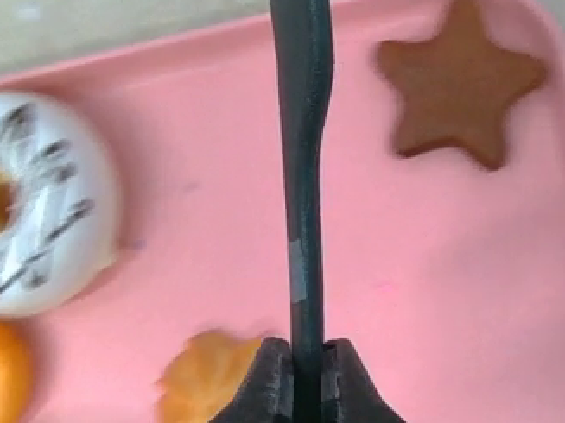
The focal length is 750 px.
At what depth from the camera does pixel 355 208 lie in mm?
233

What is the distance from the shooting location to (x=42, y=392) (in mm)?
238

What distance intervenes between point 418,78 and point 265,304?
84 millimetres

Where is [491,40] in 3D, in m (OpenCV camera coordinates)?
(0.063, -0.051, 0.229)

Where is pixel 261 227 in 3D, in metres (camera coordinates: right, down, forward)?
(-0.006, 0.005, 0.236)

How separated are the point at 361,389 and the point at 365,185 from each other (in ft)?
0.418

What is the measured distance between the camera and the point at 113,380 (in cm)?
23.5

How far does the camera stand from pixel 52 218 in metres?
0.213

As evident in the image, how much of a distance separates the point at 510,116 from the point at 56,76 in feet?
0.471

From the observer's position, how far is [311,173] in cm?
11.8

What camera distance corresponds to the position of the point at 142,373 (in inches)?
9.23

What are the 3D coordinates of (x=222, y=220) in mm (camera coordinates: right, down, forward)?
(-19, 3, 238)

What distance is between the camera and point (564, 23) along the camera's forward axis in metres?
0.234

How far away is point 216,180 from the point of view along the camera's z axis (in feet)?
0.785

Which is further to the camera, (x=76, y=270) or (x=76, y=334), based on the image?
(x=76, y=334)

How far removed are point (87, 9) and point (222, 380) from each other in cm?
12.9

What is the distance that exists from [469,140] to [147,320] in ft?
0.372

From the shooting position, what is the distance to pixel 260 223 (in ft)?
0.774

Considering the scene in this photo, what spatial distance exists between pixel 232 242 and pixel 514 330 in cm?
9.0
